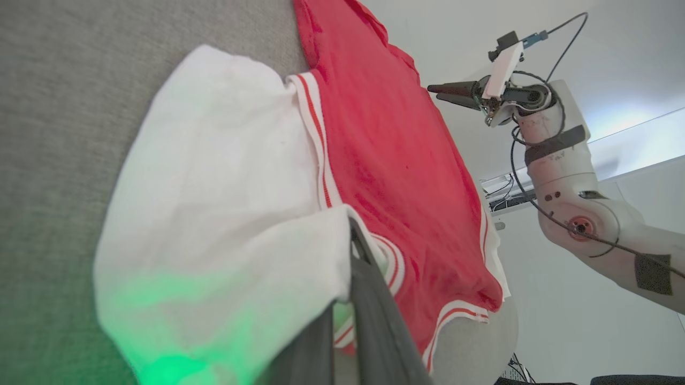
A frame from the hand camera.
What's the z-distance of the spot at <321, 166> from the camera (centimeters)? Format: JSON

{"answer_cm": 15.0}

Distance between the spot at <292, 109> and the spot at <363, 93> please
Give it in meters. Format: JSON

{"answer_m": 0.081}

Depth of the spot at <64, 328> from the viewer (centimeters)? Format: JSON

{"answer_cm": 6.8}

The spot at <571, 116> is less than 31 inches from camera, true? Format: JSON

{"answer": true}

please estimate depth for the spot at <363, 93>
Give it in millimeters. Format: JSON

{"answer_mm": 210}

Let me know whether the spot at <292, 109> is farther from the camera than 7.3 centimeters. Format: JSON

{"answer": true}

